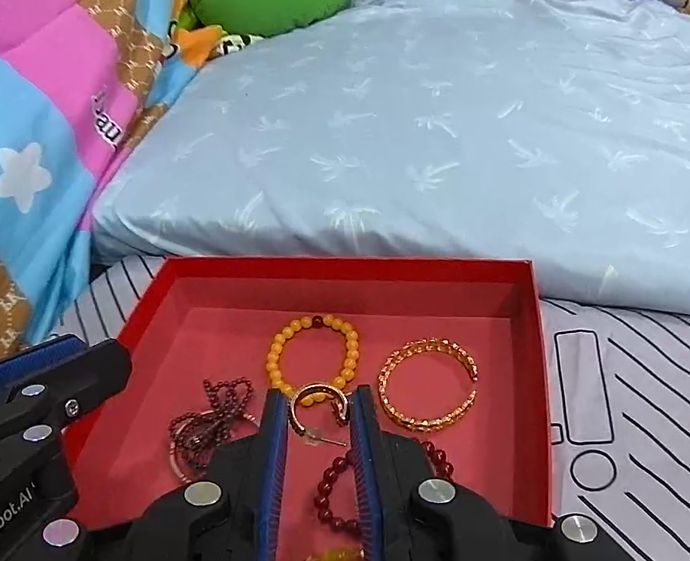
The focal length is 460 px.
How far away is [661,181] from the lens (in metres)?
0.312

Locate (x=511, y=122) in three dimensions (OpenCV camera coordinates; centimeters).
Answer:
(15.7, -14.8, 40.1)

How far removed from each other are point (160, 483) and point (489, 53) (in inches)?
23.61

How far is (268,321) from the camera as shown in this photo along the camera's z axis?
31.2cm

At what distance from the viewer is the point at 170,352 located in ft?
1.002

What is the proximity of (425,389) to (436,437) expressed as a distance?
31 mm

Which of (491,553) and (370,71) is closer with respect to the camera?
(491,553)

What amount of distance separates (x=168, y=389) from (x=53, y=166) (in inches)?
9.90

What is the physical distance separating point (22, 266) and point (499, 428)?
1.268 feet

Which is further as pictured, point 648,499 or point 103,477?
point 103,477

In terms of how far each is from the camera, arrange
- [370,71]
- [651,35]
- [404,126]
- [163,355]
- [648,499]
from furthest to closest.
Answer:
1. [651,35]
2. [370,71]
3. [404,126]
4. [163,355]
5. [648,499]

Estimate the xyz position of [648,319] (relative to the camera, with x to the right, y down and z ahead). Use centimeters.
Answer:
(19.8, 2.4, 25.7)

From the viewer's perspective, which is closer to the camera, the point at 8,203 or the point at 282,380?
the point at 282,380

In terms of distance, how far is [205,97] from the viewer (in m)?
0.564

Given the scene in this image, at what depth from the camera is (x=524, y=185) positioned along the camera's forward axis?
32.9 centimetres

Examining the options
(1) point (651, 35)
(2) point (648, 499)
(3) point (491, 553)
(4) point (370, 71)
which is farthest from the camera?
(1) point (651, 35)

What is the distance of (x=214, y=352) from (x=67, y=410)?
0.634ft

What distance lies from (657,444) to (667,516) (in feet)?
0.138

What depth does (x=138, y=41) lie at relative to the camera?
0.502 m

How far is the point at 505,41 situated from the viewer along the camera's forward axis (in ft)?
1.903

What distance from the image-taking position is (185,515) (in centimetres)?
6.8

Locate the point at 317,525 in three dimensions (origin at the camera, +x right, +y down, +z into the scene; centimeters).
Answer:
(-1.3, 12.1, 20.8)

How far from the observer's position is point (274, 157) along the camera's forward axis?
15.97 inches
